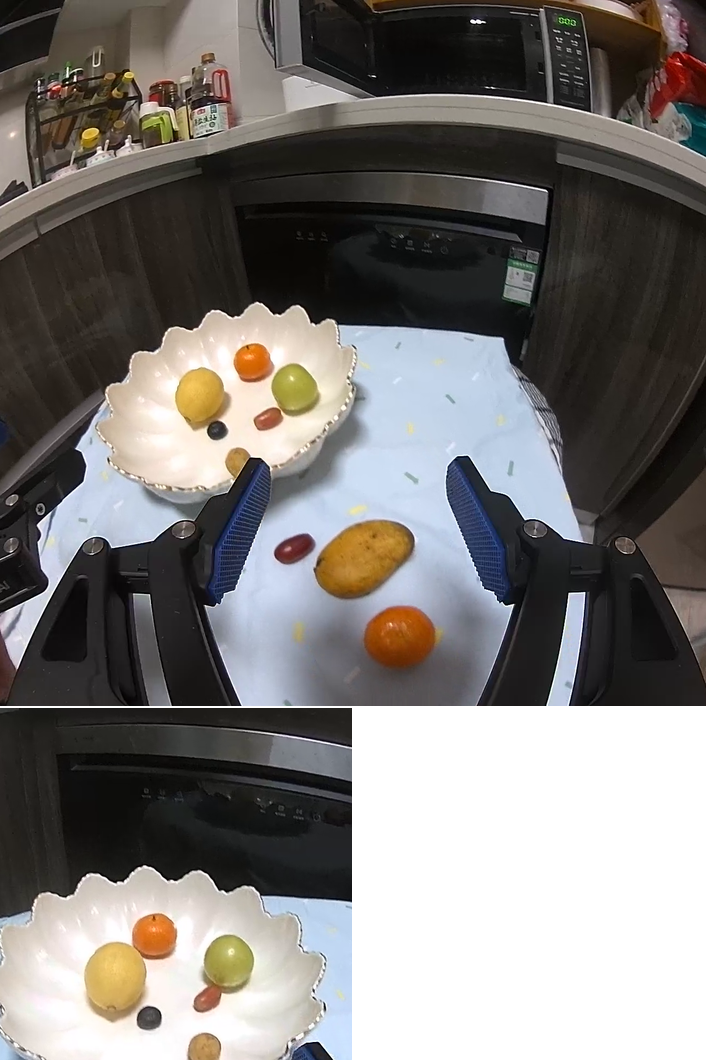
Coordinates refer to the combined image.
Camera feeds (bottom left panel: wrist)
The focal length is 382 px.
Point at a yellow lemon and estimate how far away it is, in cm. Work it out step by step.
Position in the image: (114, 976)
Edges: (84, 980), (145, 980)
Apparent size = 145 − 84 = 61 px
True size ≈ 5.2 cm
Depth = focal length × true size ÷ apparent size = 382 × 5.2 ÷ 61 = 32.6 cm
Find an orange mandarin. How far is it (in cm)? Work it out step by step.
Position in the image: (155, 936)
Edges: (154, 913), (154, 959)
Apparent size = 959 − 913 = 46 px
True size ≈ 4.7 cm
Depth = focal length × true size ÷ apparent size = 382 × 4.7 ÷ 46 = 39.0 cm
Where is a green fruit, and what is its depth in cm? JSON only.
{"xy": [228, 961], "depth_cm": 33.3}
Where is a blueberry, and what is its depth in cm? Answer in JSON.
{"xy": [148, 1018], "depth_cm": 31.6}
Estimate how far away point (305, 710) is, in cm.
41.6
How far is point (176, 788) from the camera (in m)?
0.561
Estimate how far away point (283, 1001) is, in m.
0.313
